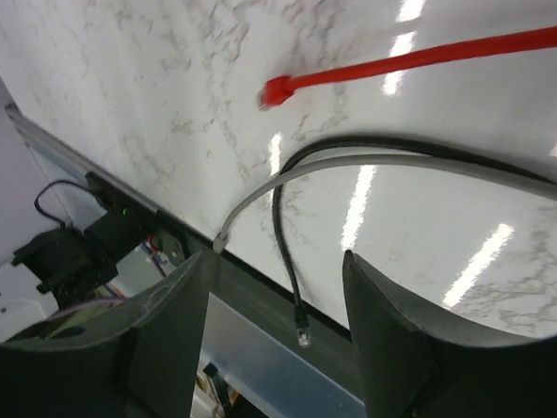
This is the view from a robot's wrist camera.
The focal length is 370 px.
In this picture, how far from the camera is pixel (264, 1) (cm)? 19.5
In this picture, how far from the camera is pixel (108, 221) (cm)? 48.5
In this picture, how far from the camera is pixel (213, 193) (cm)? 36.0
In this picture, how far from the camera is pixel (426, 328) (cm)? 7.6
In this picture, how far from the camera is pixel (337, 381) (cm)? 45.7
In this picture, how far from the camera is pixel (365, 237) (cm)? 26.5
